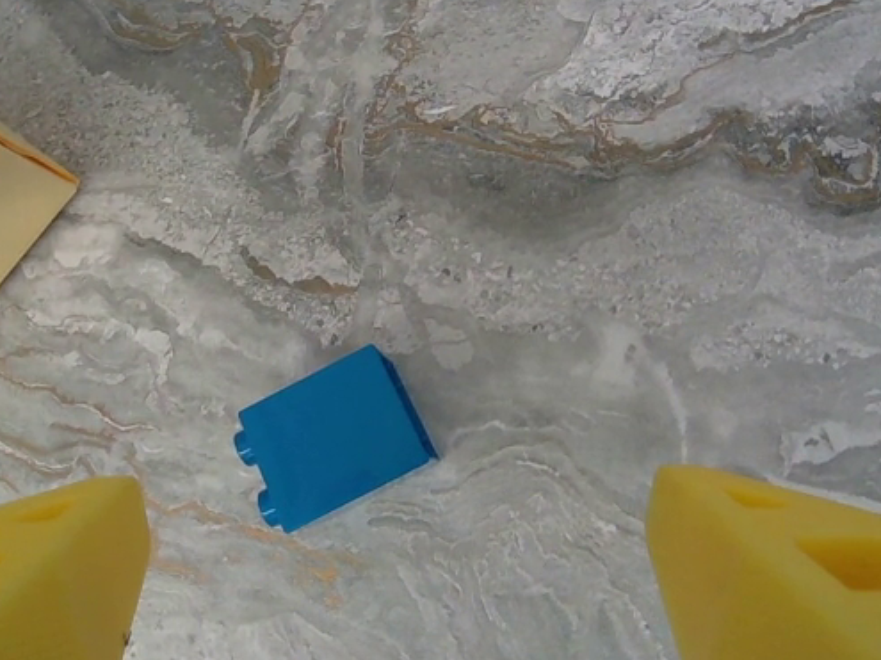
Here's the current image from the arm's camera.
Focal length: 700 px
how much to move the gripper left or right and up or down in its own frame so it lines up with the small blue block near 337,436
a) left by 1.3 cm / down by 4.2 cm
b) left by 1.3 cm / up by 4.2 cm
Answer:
a) left by 1.3 cm / down by 4.2 cm
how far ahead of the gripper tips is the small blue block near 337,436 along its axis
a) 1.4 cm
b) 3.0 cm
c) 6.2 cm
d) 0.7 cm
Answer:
c) 6.2 cm
